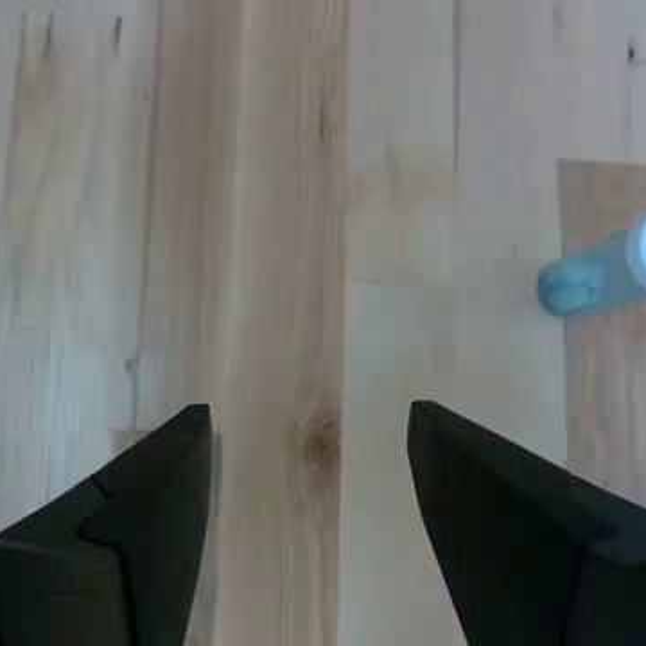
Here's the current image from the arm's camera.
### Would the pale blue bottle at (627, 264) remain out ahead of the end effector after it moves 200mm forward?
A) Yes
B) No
B

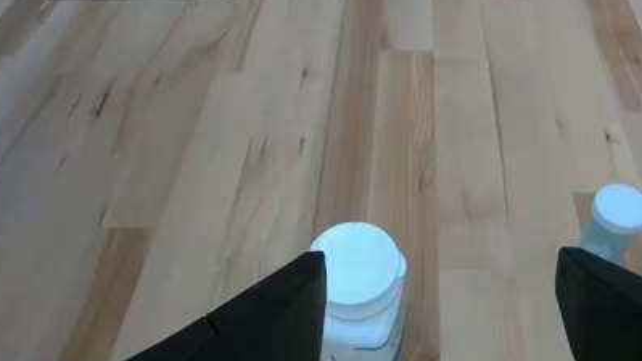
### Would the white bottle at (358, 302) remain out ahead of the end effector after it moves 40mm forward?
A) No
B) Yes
B

